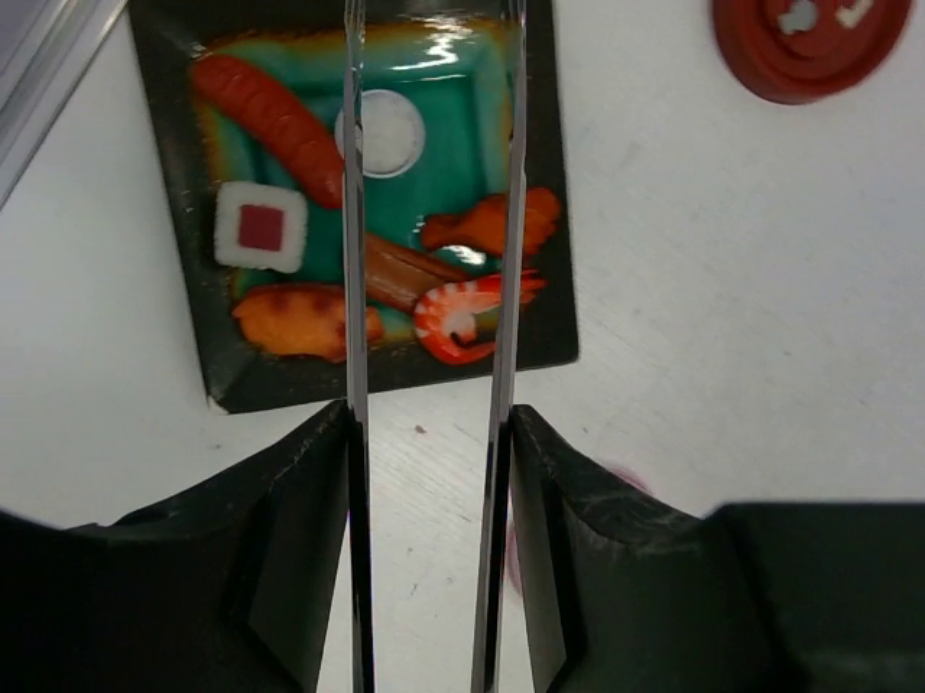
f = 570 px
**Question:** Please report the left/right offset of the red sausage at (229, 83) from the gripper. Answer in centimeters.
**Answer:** left by 10.0 cm

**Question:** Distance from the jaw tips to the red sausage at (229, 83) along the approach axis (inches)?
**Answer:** 7.2 in

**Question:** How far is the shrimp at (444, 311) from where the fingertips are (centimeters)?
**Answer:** 15.5 cm

